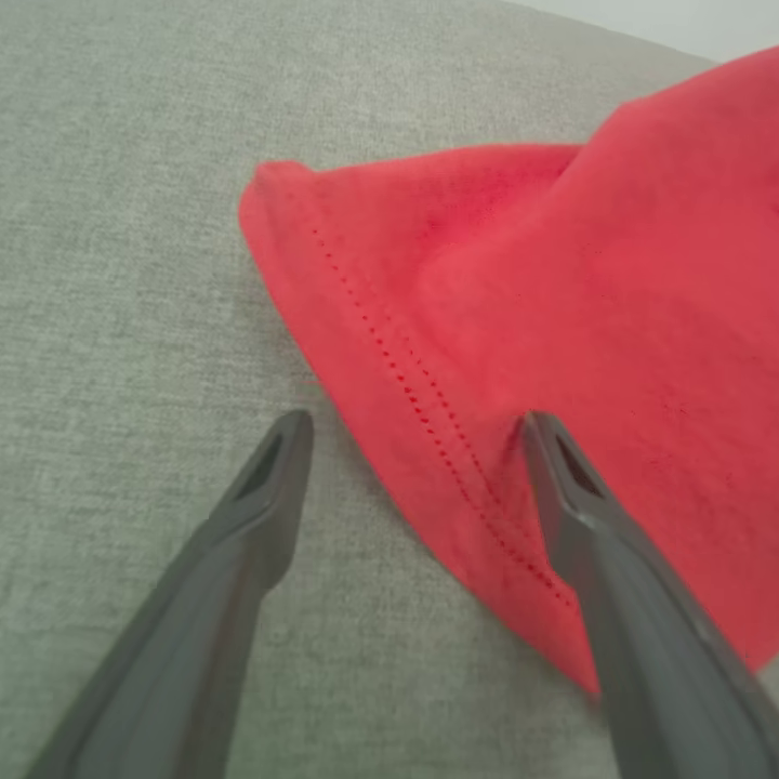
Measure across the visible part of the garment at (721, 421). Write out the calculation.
True size ≈ 13.4 cm
Edges: (648, 98), (774, 653)
Size in pixels = √((774 - 648)² + (653 - 98)²) = 569 px
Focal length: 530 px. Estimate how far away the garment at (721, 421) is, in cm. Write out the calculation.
Distance = focal length · true size / size in pixels = 530 · 13.4 / 569 = 12.5 cm
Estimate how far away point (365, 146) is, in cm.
15.9
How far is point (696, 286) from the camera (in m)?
0.132
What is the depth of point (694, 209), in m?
0.141
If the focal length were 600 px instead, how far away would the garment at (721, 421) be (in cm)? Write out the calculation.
Distance = focal length · true size / size in pixels = 600 · 13.4 / 569 = 14.1 cm
